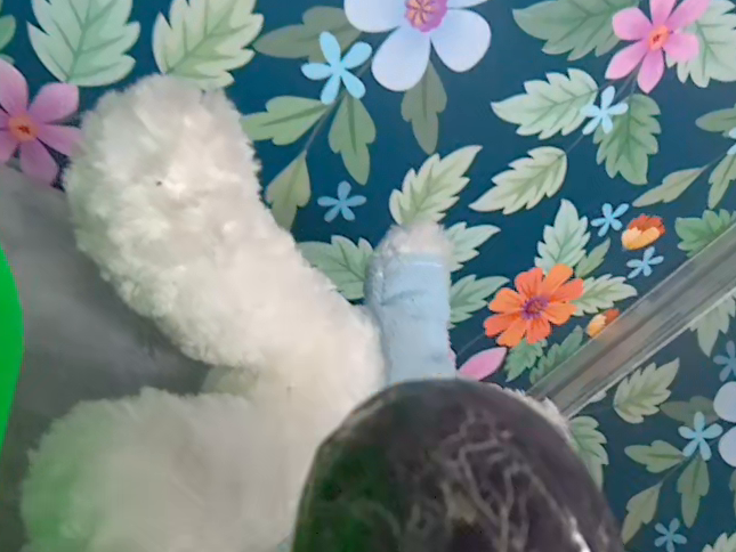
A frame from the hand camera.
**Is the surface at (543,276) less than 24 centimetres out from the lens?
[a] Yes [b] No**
[b]

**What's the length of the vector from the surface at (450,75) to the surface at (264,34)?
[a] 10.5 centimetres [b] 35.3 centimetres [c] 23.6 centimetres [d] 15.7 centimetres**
[a]

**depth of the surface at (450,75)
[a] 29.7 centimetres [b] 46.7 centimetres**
[b]

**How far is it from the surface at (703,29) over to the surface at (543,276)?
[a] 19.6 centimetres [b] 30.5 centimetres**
[a]

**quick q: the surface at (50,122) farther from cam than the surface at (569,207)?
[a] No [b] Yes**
[a]

